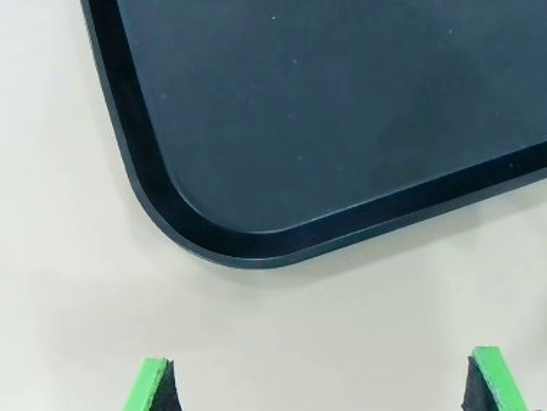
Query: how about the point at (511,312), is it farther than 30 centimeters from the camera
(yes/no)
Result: No.
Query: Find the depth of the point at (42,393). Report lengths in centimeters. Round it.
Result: 25
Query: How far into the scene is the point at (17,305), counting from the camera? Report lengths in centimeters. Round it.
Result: 25
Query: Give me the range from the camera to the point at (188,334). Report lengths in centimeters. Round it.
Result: 24
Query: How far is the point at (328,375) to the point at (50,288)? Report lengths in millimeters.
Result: 146
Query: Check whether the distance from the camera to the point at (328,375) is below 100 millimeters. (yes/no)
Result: No.
